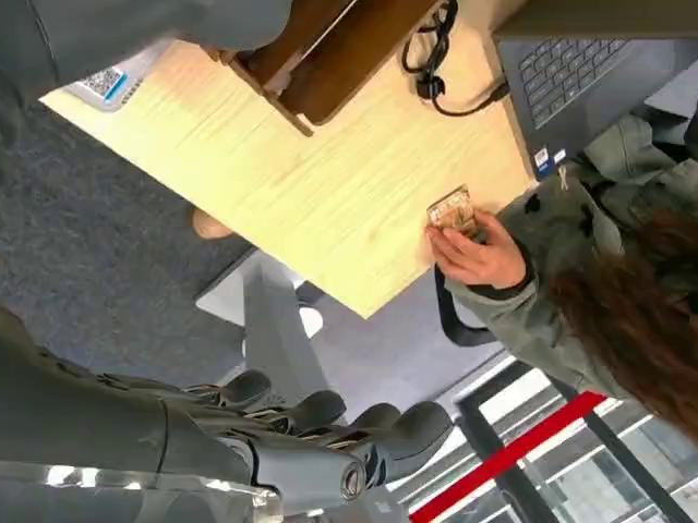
Checking: how far is point [235, 313] from my camera right now?
158.0 cm.
How far off is point [302, 230] from whoever took this picture?
49.1 cm.
what is distance of point [616, 451] to the camera
217.1 cm.
Estimate the distance between the camera and point [666, 72].
53.6 cm.
please estimate depth for point [369, 157]
46.3 cm.
Point [585, 96] closer than point [606, 439]? (Y/N)
Y.
